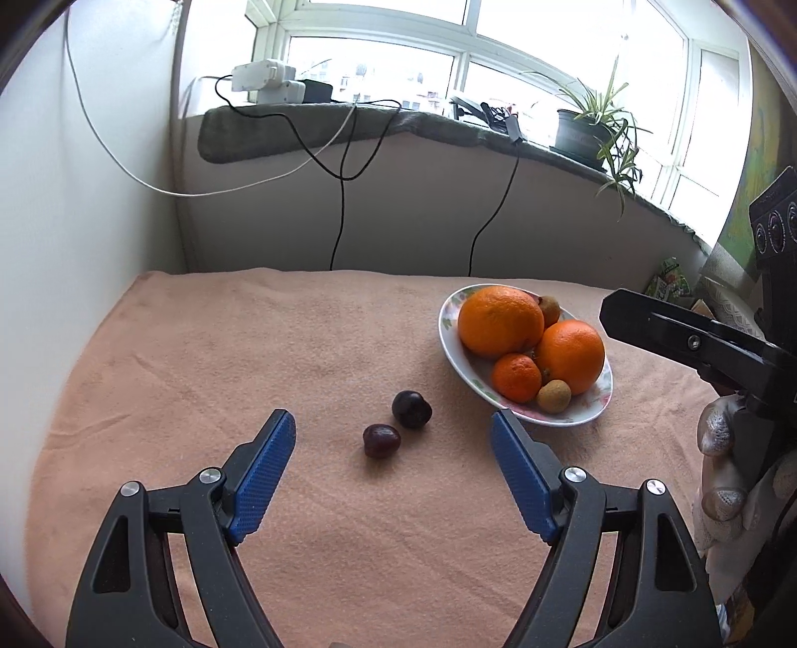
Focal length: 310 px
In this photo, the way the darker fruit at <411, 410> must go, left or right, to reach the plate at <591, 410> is right.
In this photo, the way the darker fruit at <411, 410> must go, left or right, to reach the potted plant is right.
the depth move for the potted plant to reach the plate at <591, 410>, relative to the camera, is closer
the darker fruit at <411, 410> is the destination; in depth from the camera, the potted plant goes closer
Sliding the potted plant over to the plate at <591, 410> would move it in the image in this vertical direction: down.
